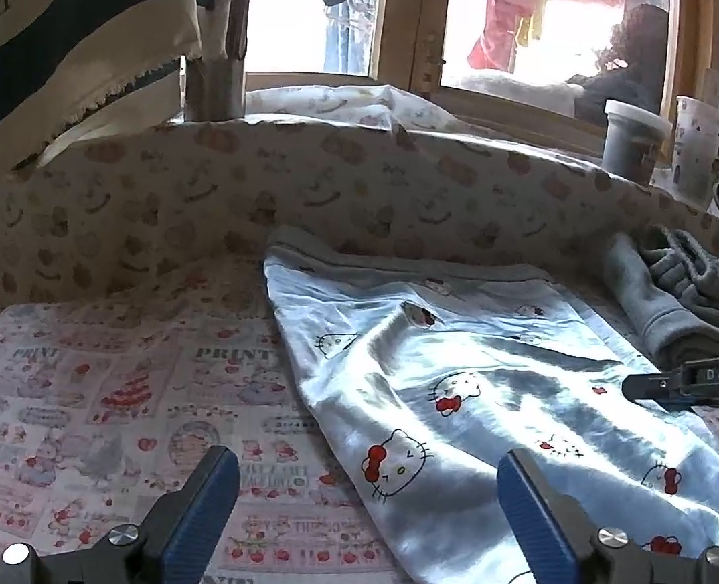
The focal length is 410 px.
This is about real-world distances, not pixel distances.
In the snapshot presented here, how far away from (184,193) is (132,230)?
73 mm

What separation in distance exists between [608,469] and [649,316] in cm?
24.3

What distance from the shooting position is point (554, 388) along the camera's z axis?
234 mm

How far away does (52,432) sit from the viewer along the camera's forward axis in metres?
0.180

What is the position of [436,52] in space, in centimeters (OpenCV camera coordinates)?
(10.4, -33.9, 50.1)

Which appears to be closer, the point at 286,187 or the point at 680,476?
the point at 680,476

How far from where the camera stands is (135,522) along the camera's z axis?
13.9 centimetres

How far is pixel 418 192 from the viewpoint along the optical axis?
42.4 cm

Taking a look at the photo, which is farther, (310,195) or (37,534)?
(310,195)

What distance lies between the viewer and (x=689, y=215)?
0.476 m

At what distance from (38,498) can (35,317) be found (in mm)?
218

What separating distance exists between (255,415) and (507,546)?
0.479ft

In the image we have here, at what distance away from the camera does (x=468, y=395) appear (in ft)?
0.699

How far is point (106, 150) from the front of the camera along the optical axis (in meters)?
0.354

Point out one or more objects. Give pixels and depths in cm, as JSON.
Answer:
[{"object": "bed", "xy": [53, 432], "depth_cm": 18.0}]

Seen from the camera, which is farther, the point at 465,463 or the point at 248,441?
the point at 248,441

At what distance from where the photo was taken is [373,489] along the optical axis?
0.160 m

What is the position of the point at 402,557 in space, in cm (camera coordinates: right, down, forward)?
(1.7, 10.6, 14.0)
